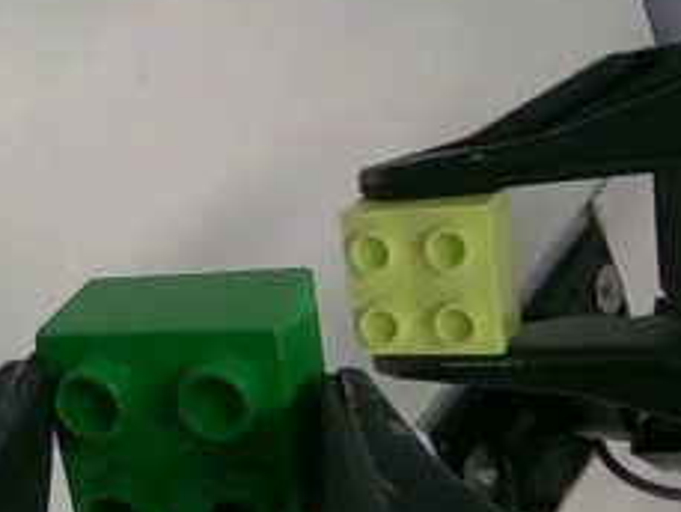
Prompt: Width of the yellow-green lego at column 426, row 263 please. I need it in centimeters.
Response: 3.3 cm.

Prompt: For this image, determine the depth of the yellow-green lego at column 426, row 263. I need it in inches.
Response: 9.3 in.

